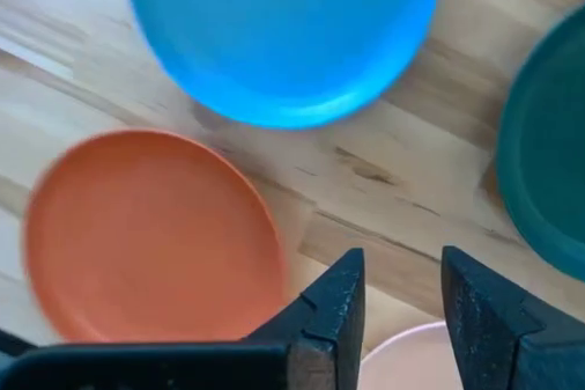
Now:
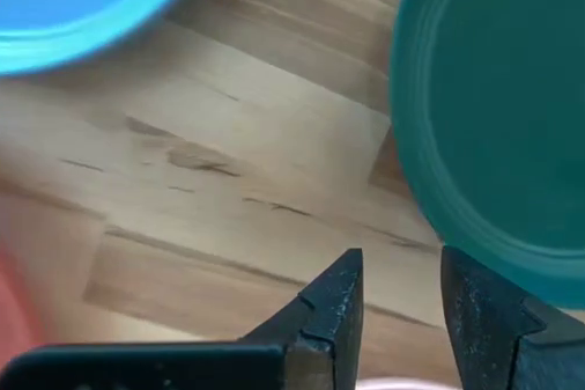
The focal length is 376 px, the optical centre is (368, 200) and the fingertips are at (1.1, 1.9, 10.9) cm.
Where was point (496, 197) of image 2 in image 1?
[558, 209]
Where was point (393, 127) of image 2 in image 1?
[495, 160]
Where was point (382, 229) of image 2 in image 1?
[478, 223]
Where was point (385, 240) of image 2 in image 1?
[479, 231]
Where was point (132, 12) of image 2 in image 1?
[361, 97]
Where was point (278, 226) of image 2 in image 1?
[413, 216]
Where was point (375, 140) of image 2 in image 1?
[481, 167]
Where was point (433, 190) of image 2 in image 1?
[515, 201]
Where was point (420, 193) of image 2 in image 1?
[508, 203]
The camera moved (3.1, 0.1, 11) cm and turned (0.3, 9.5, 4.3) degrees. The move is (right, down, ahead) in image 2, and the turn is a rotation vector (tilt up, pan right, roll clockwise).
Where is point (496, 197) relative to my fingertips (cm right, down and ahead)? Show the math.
Same point in image 1: (558, 209)
Lens distortion: small, but the parallax is too slight for a reliable depth
Estimated depth: about 18.3 cm
Right of the camera = (x - centre x) * depth / focal length = (496 - 368) * 18.3 / 376 = 6.2 cm
Down from the camera = (y - centre y) * depth / focal length = (197 - 200) * 18.3 / 376 = -0.1 cm
From the fingertips = (right, down, depth) - fingertips = (6.2, -0.1, 18.3) - (1.1, 1.9, 10.9) = (5.1, -2.0, 7.4) cm
Between the fingers? no
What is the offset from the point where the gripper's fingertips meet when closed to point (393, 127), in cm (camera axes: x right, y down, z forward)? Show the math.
Same point in image 1: (495, 160)
Lens distortion: small
Without the rotation = (495, 160) rotated by (-0.3, -9.5, -4.3) degrees = (426, 157)
Disparity in x = 426 - 393 = 33 px
Pixels from centre = 426 - 368 = 58 px
Depth = (focal length * move right - pixels from centre * move ahead) / disparity = (376 * 3.1 - 58 * 11) / 33 = (1165.6 - 638) / 33 = 527.6 / 33 = 16.0 cm
Right of the camera = (x - centre x) * depth / focal length = (393 - 368) * 16.0 / 376 = 1.1 cm
Down from the camera = (y - centre y) * depth / focal length = (127 - 200) * 16.0 / 376 = -3.1 cm
From the fingertips = (right, down, depth) - fingertips = (1.1, -3.1, 16.0) - (1.1, 1.9, 10.9) = (0.0, -5.0, 5.1) cm
Between the fingers? no
